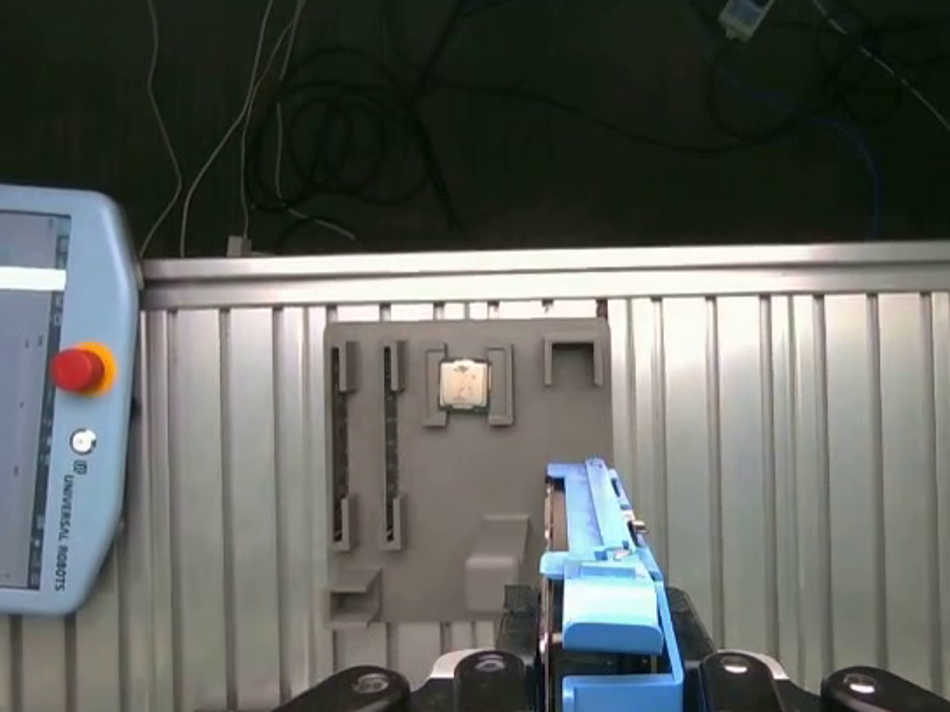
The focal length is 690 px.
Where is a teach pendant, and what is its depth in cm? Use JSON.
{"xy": [53, 430], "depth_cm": 47.0}
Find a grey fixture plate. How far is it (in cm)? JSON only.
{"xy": [411, 533], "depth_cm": 49.3}
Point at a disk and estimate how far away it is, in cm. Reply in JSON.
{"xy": [592, 526], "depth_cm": 17.7}
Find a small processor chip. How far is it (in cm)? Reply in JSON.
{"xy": [463, 383], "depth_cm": 48.3}
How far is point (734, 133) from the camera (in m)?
1.339
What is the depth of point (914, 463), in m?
0.502
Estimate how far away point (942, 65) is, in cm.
134.1
